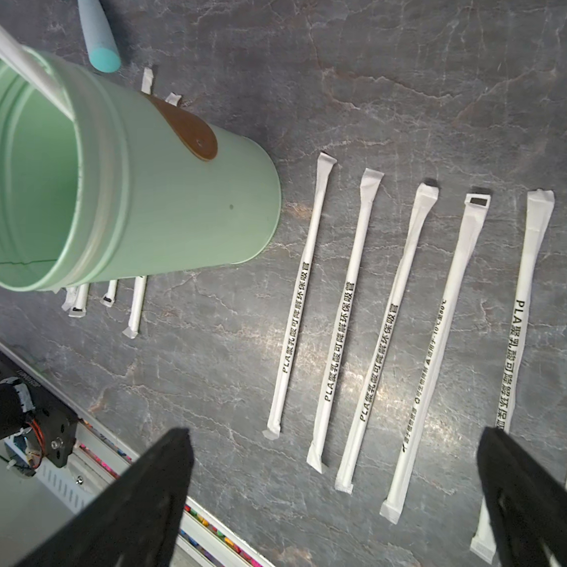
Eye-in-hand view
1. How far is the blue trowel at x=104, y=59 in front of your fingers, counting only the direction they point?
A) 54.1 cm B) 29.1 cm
B
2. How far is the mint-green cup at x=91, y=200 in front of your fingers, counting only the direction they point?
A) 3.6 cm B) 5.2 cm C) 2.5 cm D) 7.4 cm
D
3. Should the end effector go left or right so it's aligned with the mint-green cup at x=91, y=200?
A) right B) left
B
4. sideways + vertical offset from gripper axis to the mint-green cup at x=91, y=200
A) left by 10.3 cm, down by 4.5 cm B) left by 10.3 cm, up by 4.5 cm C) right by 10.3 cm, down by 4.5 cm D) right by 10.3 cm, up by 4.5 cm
B
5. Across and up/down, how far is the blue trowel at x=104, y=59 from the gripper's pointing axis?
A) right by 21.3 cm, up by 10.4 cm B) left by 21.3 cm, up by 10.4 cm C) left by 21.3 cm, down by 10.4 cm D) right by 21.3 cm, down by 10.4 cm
B
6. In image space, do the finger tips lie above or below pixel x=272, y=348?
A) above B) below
B
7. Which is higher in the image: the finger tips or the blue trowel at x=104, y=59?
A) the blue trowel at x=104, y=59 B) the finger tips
A
